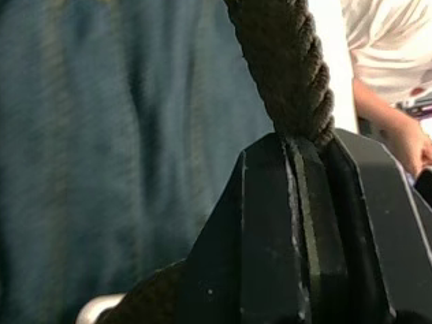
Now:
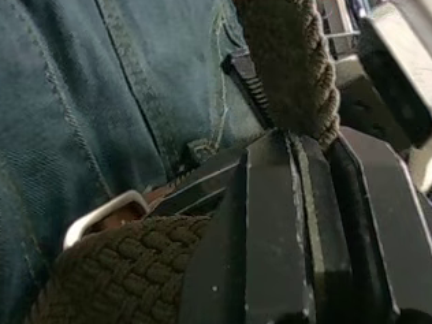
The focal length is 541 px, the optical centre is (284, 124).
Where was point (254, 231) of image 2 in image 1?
on the gripper
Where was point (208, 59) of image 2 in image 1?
hidden
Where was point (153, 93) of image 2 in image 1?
hidden
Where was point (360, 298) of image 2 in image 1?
on the gripper
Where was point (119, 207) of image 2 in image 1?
hidden
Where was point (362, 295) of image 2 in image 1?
on the gripper
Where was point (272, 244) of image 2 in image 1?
on the gripper
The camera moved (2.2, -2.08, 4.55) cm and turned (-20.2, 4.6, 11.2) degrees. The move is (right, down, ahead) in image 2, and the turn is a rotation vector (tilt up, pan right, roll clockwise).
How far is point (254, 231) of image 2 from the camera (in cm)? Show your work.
Match in image 1: it moves with the camera, so can't triangulate
Depth ≈ 6.5 cm
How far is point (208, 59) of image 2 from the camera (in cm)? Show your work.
Match in image 1: hidden, so can't triangulate
Depth ≈ 29.2 cm
